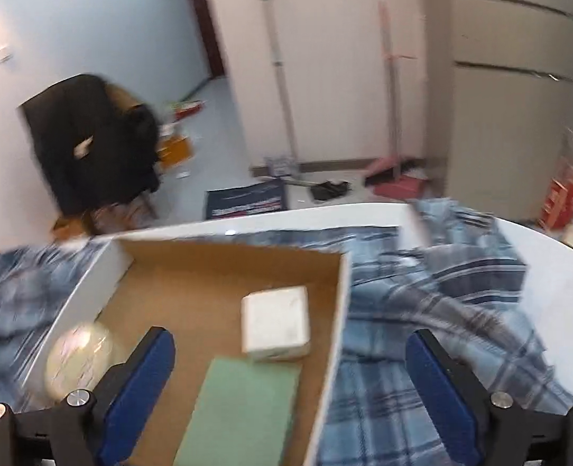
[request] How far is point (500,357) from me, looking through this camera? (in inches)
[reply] 5.8 in
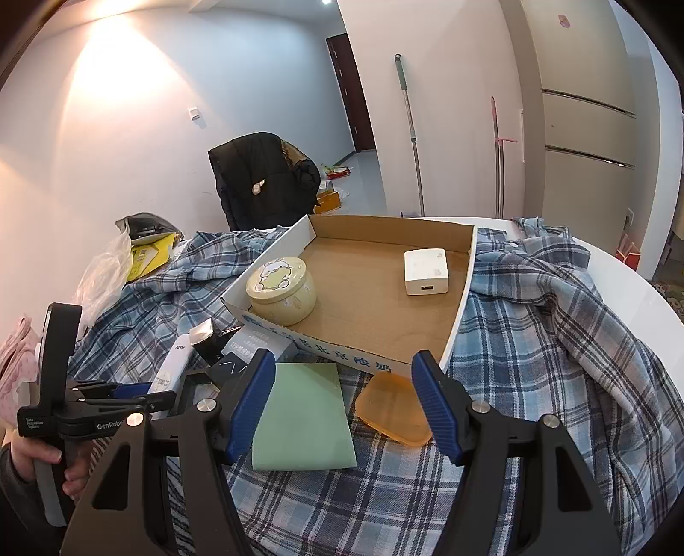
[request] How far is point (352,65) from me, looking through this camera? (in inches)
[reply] 118.7 in
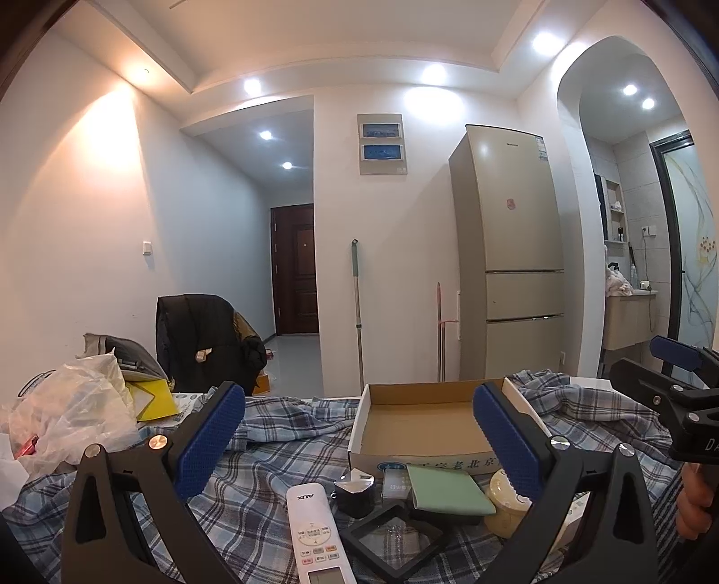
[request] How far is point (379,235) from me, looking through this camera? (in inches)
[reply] 68.6 in
